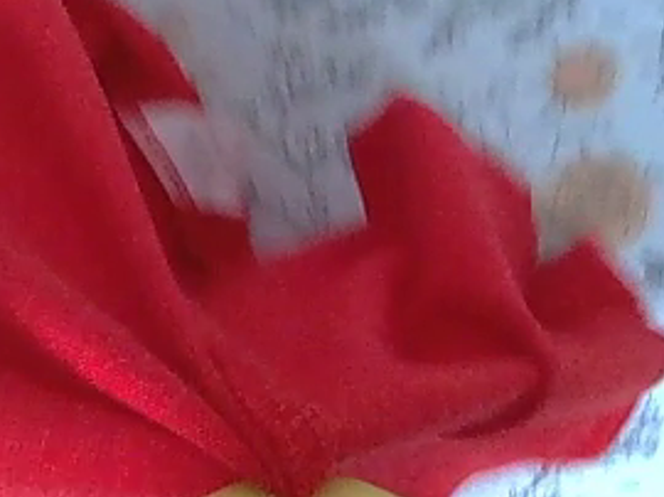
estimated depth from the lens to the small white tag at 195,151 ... 300 mm
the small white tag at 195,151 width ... 27 mm
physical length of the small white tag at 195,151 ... 44 mm
